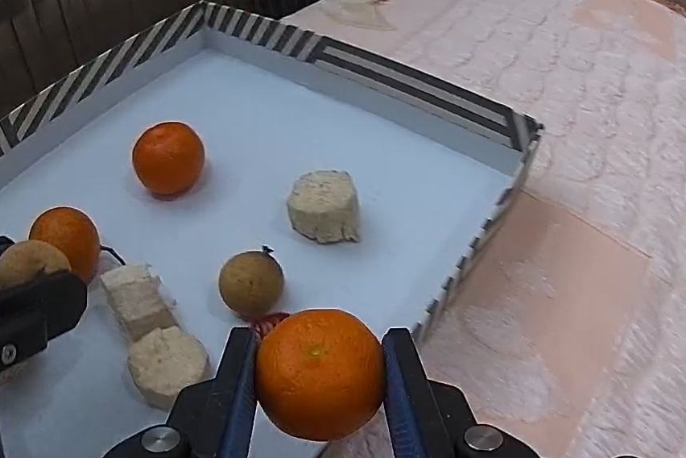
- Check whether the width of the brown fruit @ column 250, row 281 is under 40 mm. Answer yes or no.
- Yes.
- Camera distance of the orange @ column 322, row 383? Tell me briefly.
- Along the camera's viewing axis, the orange @ column 322, row 383 is 102 mm out.
